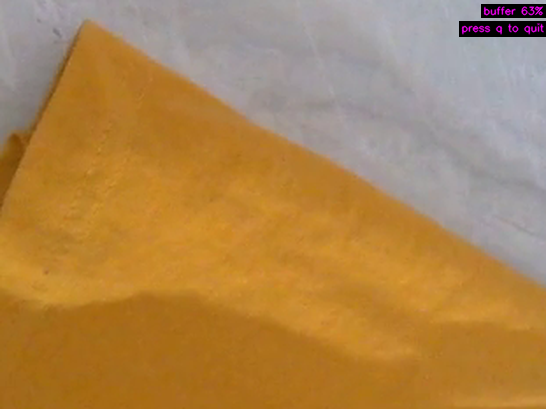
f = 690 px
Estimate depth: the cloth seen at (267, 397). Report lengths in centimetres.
About 19.8 centimeters.
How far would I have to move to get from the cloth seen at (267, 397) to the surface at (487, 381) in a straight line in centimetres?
About 7.2 centimeters.
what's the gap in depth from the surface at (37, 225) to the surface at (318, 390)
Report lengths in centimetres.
About 3.7 centimeters.
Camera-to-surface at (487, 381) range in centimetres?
About 22.6 centimeters.
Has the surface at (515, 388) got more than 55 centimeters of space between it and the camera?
No.
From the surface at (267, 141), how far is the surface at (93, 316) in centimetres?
About 6.7 centimeters.
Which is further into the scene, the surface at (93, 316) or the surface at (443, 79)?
The surface at (443, 79).
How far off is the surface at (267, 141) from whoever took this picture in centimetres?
About 19.2 centimeters.
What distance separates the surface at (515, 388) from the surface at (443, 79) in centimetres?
About 9.9 centimeters.
